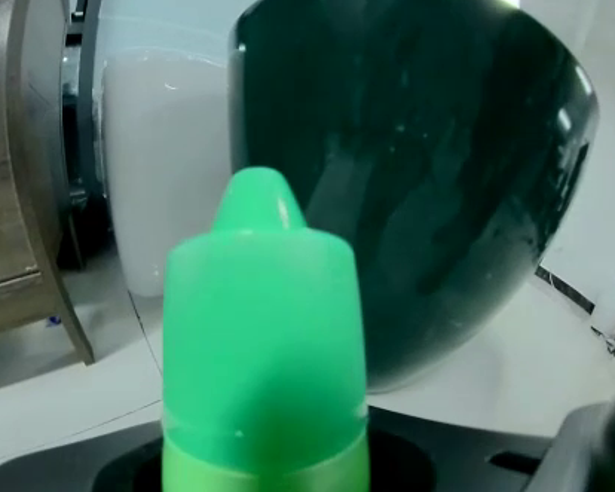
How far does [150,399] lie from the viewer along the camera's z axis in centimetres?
24.4

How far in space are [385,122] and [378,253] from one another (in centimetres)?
11.6

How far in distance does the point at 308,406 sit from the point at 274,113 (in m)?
0.226

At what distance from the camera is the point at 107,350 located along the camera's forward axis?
292mm

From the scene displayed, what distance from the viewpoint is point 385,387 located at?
1.159ft

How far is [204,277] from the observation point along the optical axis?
6.4 cm

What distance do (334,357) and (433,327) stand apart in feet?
0.864

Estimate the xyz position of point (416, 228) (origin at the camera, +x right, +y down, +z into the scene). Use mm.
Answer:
(101, -18, 207)

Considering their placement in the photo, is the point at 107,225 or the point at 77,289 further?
the point at 107,225

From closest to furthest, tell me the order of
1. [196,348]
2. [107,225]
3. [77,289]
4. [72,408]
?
[196,348] < [72,408] < [77,289] < [107,225]

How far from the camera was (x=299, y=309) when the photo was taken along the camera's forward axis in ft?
0.222

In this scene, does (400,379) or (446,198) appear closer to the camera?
(446,198)

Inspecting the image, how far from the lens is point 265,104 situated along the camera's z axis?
20.3 centimetres

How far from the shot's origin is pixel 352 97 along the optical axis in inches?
6.57

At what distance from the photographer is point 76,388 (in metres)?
0.198

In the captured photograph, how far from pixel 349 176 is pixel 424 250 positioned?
3.99 inches

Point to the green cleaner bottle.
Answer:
[262,390]

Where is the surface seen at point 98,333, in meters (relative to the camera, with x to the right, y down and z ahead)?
(-0.431, 0.167, 0.316)
